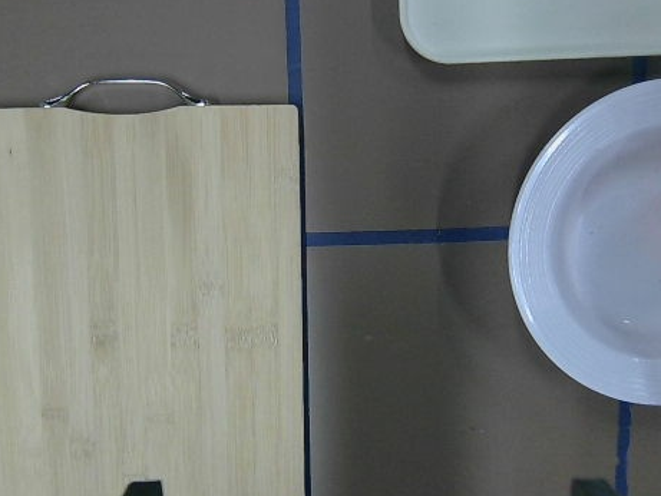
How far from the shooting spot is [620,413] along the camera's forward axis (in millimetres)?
502

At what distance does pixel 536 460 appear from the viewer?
0.503m

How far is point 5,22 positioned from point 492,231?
36.9 centimetres

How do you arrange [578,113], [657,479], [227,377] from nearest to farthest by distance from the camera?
[578,113] → [227,377] → [657,479]

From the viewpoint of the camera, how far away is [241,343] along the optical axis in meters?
0.469

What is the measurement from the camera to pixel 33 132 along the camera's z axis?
0.445m

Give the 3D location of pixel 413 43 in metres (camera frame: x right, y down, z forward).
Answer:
(0.056, -0.138, 0.452)

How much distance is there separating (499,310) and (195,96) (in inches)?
10.45

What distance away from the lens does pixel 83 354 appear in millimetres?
465

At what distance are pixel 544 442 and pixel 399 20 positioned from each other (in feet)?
1.065

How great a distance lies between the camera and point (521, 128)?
47.4 cm

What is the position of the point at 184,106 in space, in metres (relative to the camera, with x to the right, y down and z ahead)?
(-0.099, -0.096, 0.451)

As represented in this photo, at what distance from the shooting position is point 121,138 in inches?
17.64

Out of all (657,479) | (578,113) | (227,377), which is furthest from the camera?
(657,479)

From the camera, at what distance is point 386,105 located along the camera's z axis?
0.468 metres

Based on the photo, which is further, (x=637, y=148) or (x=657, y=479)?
(x=657, y=479)

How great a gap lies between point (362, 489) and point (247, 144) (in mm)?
270

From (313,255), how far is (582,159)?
0.636 feet

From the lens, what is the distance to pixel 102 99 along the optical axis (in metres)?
0.456

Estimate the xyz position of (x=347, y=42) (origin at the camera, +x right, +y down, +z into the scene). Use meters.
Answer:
(0.012, -0.142, 0.462)

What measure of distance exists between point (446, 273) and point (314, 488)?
189 millimetres

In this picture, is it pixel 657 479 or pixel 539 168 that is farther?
pixel 657 479
